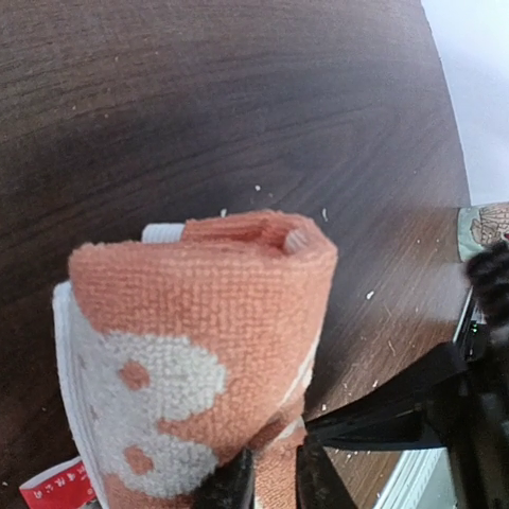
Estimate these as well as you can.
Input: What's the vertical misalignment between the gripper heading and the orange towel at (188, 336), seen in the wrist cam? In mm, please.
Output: 53 mm up
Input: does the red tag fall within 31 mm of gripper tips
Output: no
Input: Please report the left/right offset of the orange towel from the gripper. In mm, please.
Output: 14 mm to the left
